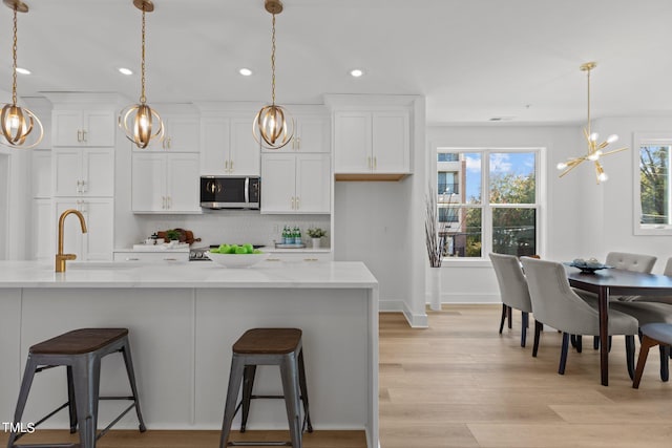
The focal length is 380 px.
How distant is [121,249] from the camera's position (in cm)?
440

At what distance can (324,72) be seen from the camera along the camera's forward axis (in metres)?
3.73

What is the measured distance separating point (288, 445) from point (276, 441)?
8.1 inches

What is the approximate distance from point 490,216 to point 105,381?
16.8 ft

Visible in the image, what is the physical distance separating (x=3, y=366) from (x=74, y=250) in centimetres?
249

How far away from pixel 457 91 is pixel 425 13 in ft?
5.71

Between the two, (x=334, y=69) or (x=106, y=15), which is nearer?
(x=106, y=15)

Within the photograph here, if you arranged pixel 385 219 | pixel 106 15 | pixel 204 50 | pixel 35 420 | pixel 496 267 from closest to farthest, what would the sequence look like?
pixel 35 420
pixel 106 15
pixel 204 50
pixel 496 267
pixel 385 219

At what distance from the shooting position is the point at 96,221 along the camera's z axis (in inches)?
171

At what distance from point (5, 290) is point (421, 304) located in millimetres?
3677

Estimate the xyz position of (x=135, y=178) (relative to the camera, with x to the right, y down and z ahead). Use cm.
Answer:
(-242, -55, 465)

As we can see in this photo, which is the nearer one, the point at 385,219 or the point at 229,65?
the point at 229,65

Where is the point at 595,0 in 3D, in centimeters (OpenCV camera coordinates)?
(170, -146, 251)

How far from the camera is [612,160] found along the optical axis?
5137 millimetres

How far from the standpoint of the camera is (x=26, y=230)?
459 cm

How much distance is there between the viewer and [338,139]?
4477 mm

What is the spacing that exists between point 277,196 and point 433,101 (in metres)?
2.19

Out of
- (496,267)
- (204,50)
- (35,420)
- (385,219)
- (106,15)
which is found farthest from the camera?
(385,219)

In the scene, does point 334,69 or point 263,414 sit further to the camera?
point 334,69

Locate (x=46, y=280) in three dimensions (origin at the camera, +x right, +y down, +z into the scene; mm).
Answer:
(-1460, 286, 1942)

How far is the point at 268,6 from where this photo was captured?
2555mm

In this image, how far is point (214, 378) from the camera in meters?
2.16

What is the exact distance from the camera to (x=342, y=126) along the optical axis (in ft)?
14.7
